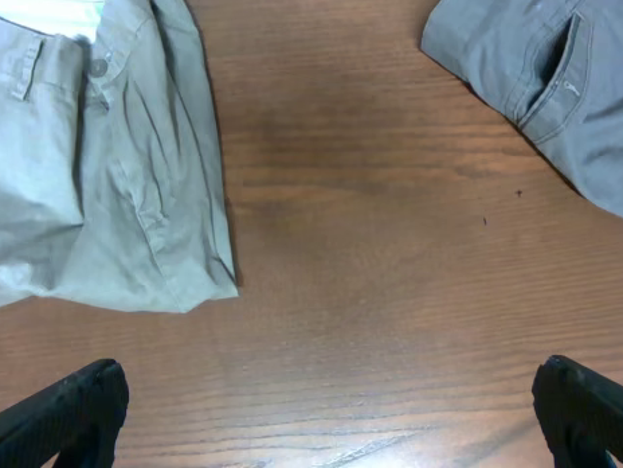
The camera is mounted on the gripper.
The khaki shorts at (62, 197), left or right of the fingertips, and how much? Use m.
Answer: 0.192 m to the left
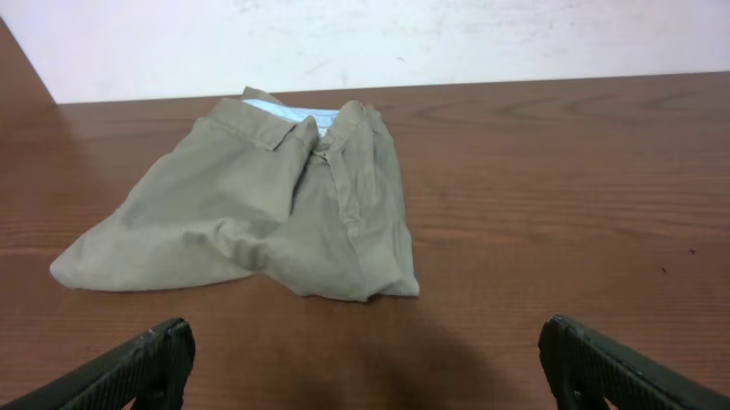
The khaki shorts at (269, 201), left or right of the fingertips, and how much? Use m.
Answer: 0.087 m to the left
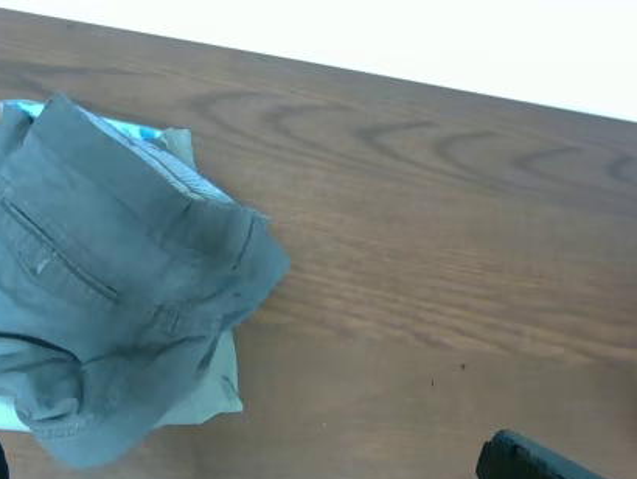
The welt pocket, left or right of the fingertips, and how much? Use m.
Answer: 0.147 m to the left
